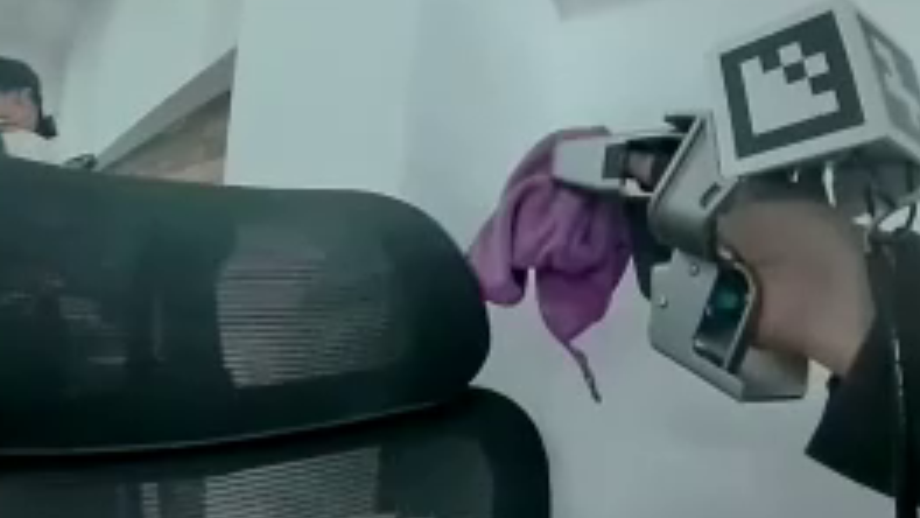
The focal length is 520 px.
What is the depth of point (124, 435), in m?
0.261
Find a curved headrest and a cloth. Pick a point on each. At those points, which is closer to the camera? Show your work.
Curved headrest: at (19, 306), depth ≈ 23.2 cm
Cloth: at (561, 239), depth ≈ 30.3 cm
Compare the depths: 23.2 < 30.3
Closer: curved headrest
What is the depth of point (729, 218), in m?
0.211
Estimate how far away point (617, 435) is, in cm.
45.1
